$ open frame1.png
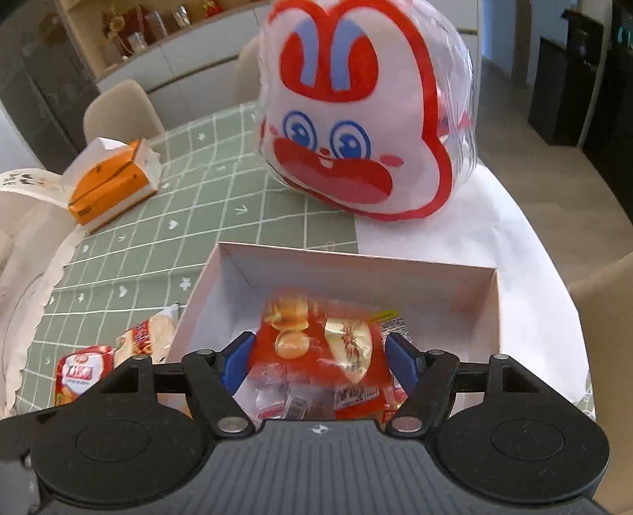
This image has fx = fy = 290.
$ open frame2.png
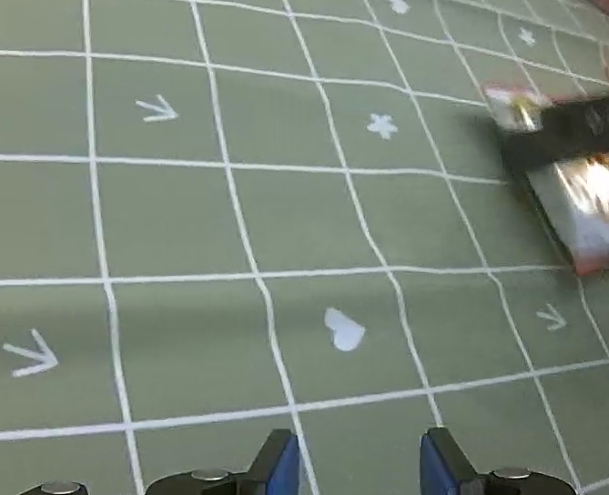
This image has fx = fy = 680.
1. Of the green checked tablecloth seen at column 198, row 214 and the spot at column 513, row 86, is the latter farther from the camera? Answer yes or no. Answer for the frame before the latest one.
yes
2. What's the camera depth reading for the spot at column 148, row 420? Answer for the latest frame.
Somewhere near 18.3 cm.
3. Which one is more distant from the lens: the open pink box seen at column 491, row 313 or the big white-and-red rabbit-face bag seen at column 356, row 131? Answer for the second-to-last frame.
The big white-and-red rabbit-face bag, it's more distant.
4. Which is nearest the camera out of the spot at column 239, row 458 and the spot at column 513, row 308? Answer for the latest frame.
The spot at column 239, row 458, I think.
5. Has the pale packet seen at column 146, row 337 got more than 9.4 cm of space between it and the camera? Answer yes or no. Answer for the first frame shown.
yes
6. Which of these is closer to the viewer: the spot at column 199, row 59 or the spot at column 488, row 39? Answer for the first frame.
The spot at column 199, row 59 is nearer.
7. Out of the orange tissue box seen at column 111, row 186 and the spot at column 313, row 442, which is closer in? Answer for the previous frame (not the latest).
The spot at column 313, row 442 is closer to the camera.
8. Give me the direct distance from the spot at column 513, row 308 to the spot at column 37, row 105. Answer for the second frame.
19.8 cm
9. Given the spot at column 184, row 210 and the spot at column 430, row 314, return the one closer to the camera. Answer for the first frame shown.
Looks like the spot at column 430, row 314.
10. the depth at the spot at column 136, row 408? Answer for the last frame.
18.4 cm, roughly.
